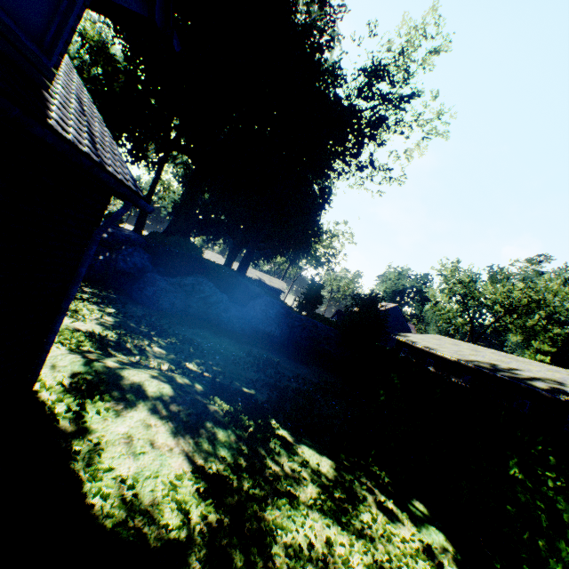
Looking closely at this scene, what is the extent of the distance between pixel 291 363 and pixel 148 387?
9.43 m

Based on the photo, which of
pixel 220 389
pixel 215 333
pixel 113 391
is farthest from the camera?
pixel 215 333

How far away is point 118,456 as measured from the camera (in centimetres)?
365

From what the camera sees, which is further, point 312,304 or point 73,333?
point 312,304

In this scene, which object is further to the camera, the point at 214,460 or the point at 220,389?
the point at 220,389

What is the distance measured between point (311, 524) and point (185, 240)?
67.3ft

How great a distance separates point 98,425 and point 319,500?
3554 millimetres

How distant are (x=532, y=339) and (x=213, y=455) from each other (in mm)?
86516

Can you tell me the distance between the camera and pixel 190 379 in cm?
662

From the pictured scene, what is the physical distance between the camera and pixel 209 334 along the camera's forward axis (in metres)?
13.0

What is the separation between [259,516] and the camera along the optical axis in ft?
12.1

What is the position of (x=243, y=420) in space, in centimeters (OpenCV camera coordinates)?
(-80, 263, 551)

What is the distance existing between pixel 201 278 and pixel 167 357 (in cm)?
779

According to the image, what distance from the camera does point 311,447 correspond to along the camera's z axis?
6.09 meters

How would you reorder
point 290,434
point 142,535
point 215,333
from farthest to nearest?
point 215,333 → point 290,434 → point 142,535

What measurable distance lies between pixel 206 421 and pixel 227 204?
40532 millimetres

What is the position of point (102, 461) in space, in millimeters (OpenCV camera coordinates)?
(-2207, 2153, 3453)

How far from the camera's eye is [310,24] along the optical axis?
2197 cm

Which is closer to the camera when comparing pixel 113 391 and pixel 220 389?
pixel 113 391

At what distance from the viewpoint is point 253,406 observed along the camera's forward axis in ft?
22.7

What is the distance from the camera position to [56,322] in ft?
14.2

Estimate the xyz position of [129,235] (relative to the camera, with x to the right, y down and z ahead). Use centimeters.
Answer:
(-920, -293, 1688)

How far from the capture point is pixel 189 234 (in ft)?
105
